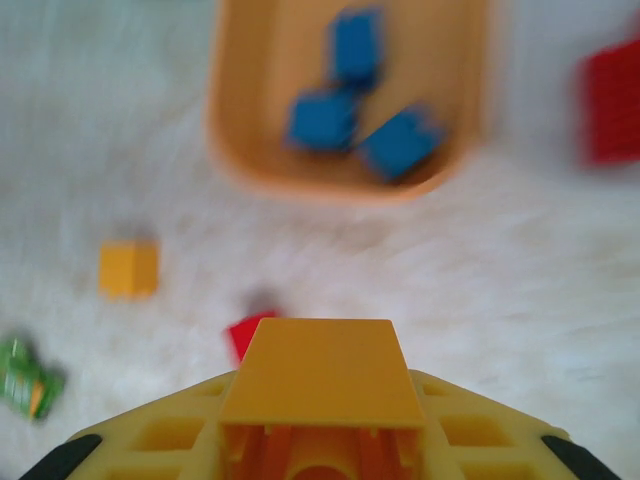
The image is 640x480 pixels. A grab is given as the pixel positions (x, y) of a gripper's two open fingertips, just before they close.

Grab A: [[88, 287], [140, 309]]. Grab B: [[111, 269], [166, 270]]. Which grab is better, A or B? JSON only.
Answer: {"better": "B", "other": "slips"}

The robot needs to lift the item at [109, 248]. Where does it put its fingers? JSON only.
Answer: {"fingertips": [[131, 315], [145, 222]]}

